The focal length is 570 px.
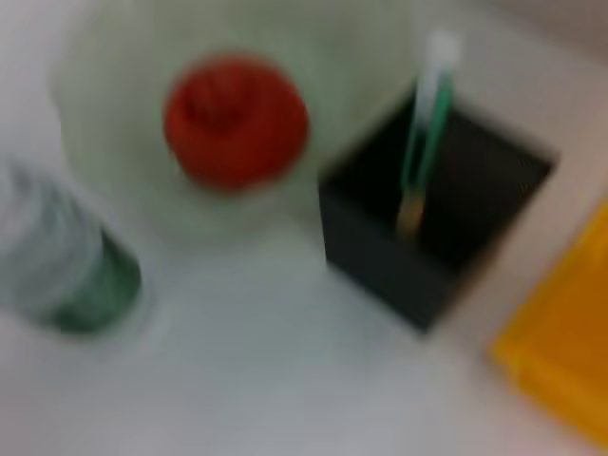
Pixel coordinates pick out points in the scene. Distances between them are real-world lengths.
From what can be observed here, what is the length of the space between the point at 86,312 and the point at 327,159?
6.94 inches

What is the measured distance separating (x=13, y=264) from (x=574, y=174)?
1.025 feet

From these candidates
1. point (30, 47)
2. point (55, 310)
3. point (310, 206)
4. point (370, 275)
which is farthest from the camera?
point (30, 47)

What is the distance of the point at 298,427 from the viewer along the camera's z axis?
0.304 m

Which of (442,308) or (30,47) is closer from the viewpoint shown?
(442,308)

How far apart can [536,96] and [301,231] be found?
182 mm

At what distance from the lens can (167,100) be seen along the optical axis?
36.5 centimetres

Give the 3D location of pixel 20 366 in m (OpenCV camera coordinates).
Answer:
(-0.165, 0.078, 0.330)

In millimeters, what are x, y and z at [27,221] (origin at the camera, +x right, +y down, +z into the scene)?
(-110, -3, 226)

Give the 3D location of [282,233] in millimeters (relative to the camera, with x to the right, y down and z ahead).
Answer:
(-17, 2, 357)

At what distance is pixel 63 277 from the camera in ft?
0.796

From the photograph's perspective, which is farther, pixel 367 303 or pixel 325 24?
pixel 325 24

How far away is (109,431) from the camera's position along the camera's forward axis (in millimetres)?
310

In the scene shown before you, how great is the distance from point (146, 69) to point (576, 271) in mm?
295

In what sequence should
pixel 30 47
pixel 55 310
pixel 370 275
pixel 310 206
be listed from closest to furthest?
1. pixel 55 310
2. pixel 370 275
3. pixel 310 206
4. pixel 30 47

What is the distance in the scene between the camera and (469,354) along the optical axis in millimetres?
315

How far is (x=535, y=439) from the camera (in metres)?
0.294

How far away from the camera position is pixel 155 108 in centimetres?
38.5

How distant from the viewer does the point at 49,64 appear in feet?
1.438

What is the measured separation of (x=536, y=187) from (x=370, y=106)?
0.515 feet

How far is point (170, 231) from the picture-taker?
363 mm

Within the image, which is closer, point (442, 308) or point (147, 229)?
point (442, 308)

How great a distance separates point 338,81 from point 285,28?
54mm
